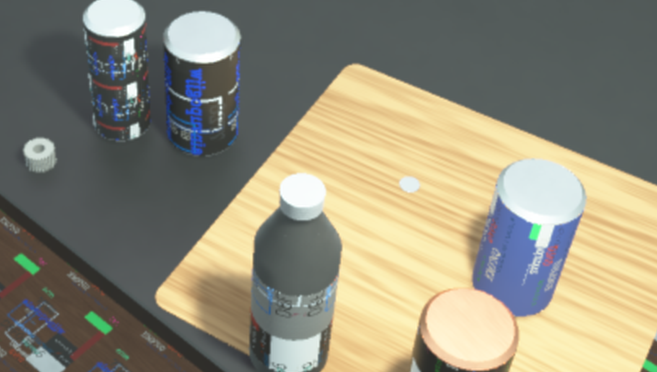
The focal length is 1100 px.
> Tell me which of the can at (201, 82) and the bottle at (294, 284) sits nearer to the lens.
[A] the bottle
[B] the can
A
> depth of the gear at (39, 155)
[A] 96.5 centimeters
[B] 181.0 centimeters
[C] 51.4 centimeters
A
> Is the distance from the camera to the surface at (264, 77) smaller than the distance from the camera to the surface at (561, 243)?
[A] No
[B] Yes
A
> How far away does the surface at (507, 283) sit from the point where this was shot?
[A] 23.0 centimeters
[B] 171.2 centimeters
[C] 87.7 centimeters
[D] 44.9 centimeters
C
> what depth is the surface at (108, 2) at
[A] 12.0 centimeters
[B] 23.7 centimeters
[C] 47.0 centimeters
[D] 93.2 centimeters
D
